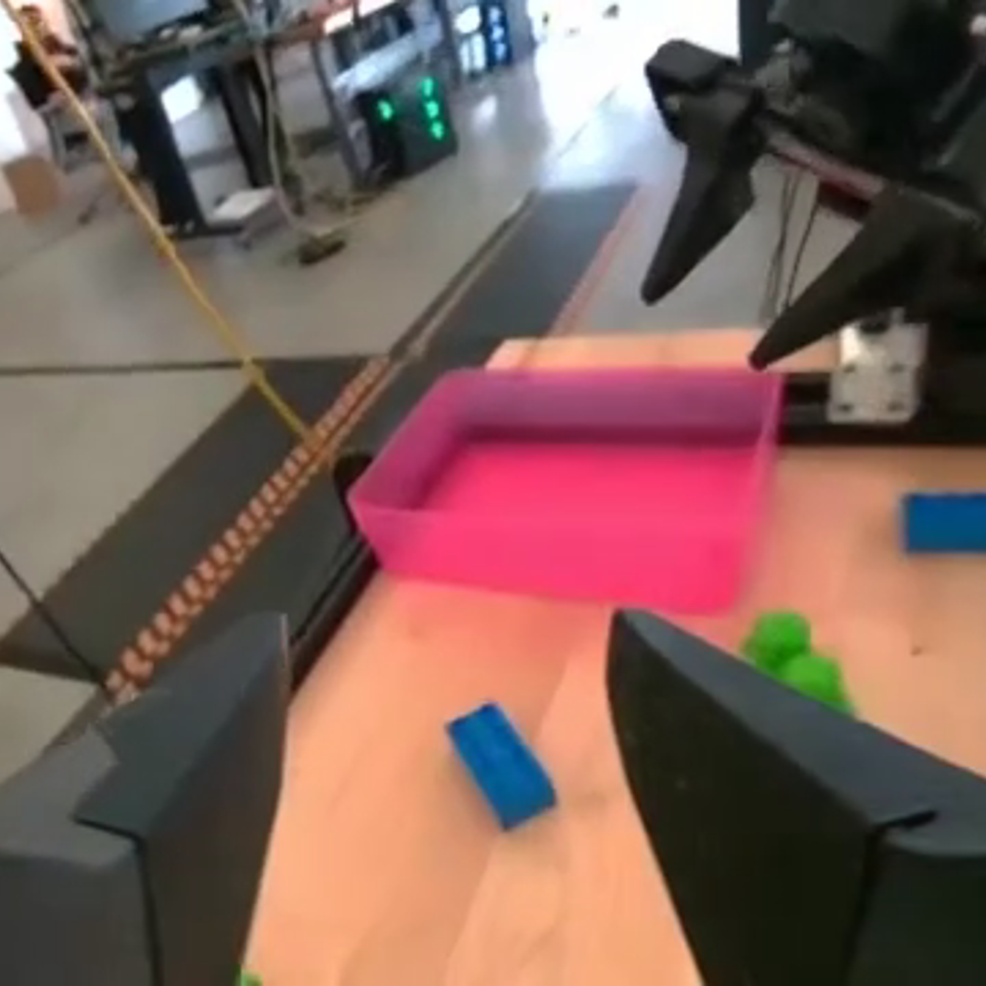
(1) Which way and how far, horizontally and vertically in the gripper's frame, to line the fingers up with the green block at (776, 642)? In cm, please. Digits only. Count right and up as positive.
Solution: 18.5, -15.9
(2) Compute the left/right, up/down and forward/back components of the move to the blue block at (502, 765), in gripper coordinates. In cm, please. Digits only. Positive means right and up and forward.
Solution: 5.1, -22.2, 27.8
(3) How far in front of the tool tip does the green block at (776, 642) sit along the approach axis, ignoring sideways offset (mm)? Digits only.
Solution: 291
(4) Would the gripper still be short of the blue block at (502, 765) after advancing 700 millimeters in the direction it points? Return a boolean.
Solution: False
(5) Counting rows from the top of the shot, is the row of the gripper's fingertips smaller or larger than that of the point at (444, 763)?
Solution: Smaller
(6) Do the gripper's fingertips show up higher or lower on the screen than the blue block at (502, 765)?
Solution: Higher
